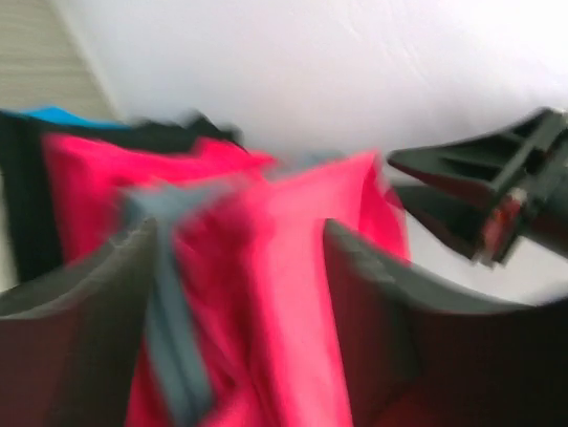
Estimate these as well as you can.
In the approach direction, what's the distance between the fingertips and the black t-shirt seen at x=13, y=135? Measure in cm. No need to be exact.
6 centimetres

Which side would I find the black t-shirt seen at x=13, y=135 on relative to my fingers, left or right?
left

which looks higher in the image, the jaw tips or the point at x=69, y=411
the jaw tips

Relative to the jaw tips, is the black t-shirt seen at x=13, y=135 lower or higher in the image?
higher

